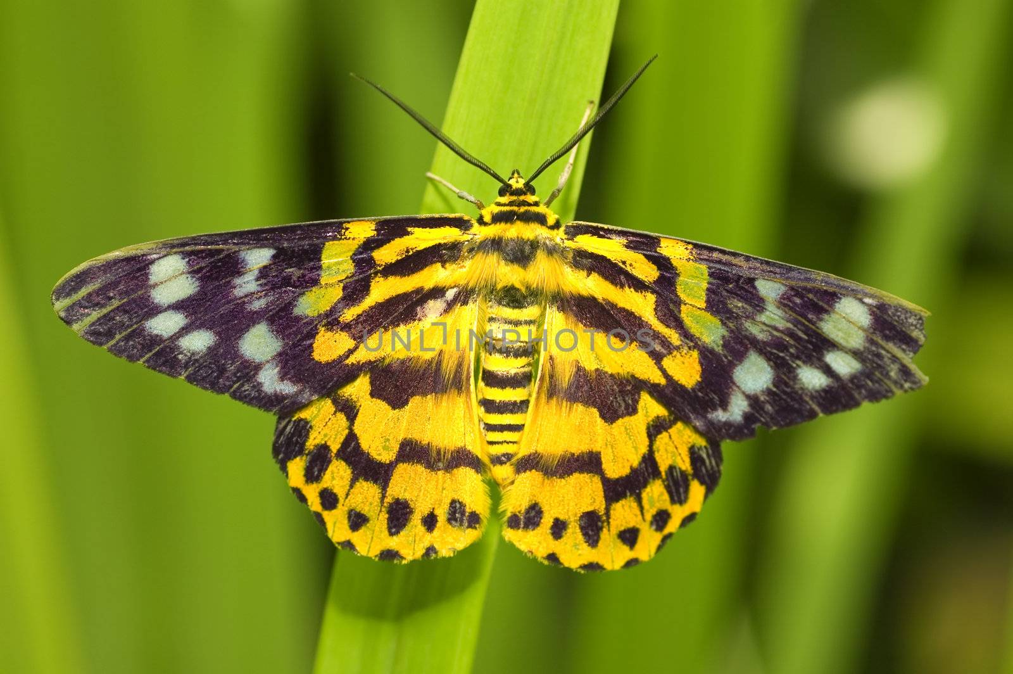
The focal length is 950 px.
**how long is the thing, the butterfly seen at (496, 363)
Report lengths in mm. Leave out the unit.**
76

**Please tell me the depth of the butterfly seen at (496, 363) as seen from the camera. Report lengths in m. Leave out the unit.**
0.087

